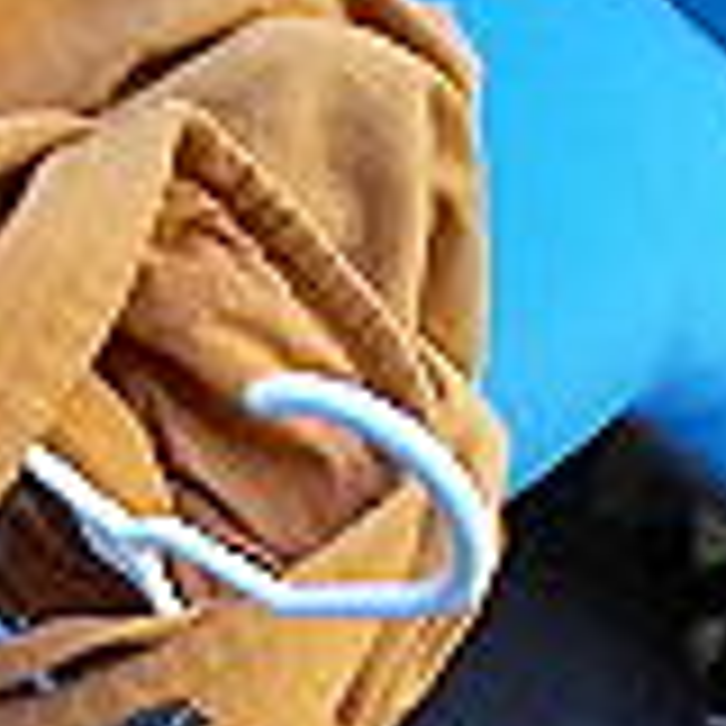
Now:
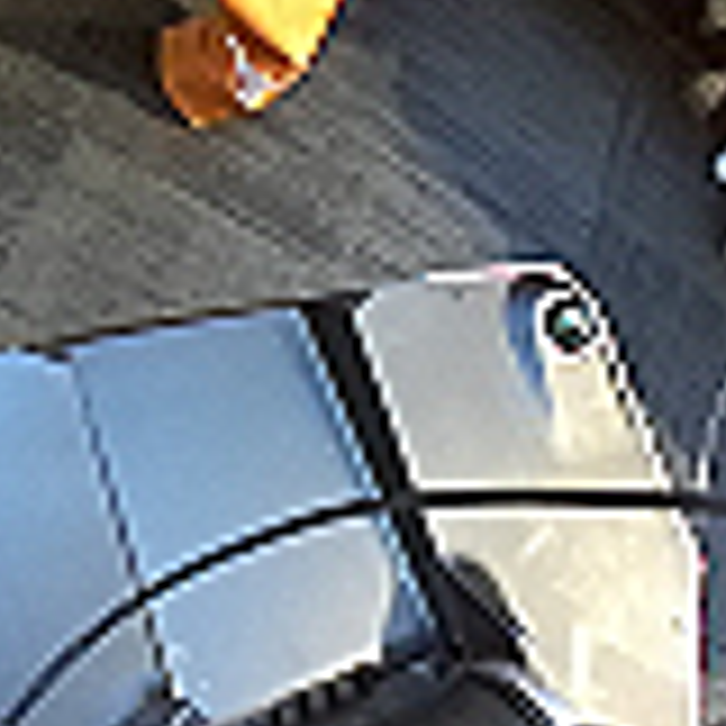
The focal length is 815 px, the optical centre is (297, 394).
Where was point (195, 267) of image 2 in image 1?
out of view
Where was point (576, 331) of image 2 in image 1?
out of view
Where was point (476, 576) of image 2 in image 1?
out of view
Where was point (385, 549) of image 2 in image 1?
out of view
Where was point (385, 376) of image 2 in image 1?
out of view
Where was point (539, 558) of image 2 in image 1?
out of view
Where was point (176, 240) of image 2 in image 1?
out of view
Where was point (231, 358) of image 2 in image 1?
out of view
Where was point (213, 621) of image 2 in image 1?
out of view
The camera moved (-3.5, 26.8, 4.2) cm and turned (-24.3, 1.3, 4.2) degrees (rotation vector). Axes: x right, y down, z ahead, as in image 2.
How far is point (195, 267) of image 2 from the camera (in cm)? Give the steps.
Same point in image 1: out of view, so can't triangulate
Depth ~ 80.9 cm
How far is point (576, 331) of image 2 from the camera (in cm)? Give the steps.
Same point in image 1: out of view, so can't triangulate
Depth ~ 64.2 cm
